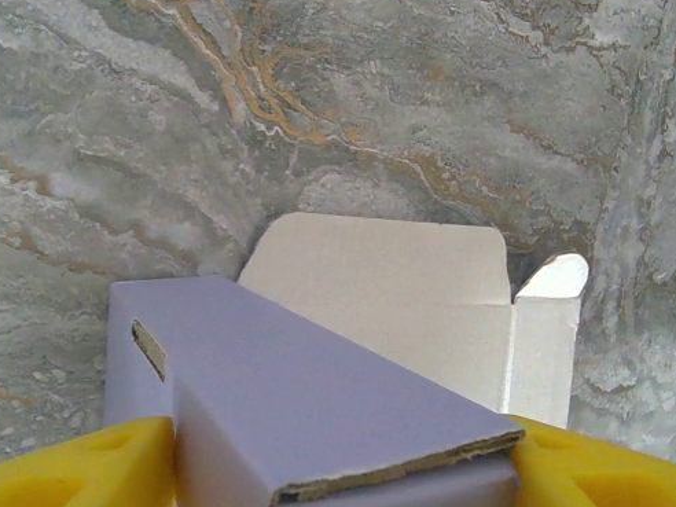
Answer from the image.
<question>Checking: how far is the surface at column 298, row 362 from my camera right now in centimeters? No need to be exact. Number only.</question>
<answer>10</answer>
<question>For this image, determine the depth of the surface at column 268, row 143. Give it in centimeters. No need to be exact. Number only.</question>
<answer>20</answer>
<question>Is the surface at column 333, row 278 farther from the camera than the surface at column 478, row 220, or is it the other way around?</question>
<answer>surface at column 478, row 220</answer>
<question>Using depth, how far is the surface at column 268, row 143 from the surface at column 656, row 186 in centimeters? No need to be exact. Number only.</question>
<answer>22</answer>
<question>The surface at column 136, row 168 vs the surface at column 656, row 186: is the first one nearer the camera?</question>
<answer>yes</answer>
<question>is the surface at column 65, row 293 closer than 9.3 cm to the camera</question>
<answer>no</answer>
